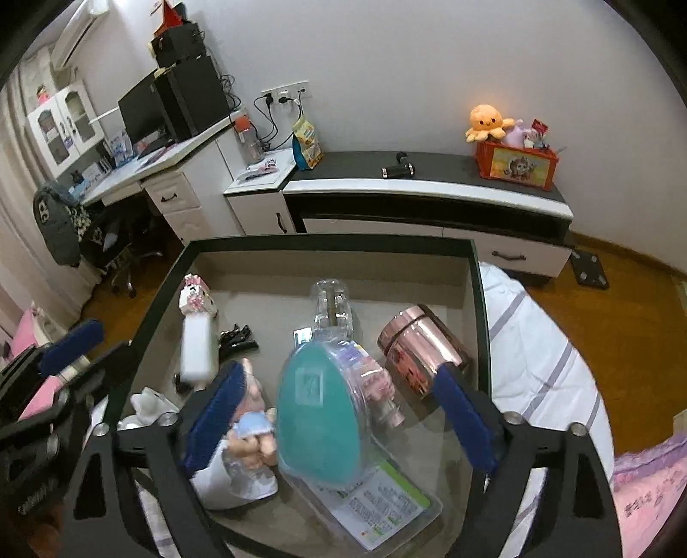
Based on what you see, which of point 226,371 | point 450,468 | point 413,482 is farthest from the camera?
point 450,468

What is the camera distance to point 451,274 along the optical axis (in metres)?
0.211

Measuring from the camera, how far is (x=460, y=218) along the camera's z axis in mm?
894

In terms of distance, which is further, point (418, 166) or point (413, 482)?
point (418, 166)

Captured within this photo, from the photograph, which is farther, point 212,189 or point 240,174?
point 240,174

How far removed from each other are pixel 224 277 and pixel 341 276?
13.5 centimetres

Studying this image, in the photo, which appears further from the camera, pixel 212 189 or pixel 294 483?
pixel 212 189

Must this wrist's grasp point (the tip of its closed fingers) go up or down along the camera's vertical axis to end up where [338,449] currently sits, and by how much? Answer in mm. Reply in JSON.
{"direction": "down", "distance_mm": 34}

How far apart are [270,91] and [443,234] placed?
1030 mm

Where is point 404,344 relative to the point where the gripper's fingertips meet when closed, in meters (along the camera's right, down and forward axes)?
(0.039, -0.006, 0.028)

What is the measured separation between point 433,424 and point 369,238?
0.493 ft

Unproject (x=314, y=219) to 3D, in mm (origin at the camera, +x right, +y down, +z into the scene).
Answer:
(-100, -316, 1089)

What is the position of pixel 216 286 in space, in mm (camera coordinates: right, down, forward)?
(-139, -9, 280)

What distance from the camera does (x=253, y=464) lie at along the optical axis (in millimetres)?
139

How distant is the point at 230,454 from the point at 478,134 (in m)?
1.113

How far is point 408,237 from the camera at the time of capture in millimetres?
201

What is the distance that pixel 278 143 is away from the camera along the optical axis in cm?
118.5

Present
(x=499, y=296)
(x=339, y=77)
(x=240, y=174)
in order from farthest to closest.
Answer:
(x=240, y=174), (x=339, y=77), (x=499, y=296)

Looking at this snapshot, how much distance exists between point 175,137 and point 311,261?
118.4 cm

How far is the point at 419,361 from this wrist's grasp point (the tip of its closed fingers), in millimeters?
52

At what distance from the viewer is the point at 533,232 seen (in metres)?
0.807

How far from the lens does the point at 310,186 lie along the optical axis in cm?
99.2

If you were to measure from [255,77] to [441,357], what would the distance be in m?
1.390

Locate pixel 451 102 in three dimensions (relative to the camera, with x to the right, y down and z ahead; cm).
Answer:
(47.2, -80.4, 81.5)

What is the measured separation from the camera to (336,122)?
1.046 metres

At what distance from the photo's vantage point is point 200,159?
35.19 inches

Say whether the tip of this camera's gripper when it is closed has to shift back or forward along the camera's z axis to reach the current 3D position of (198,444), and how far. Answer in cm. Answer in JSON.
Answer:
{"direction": "back", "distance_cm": 6.6}
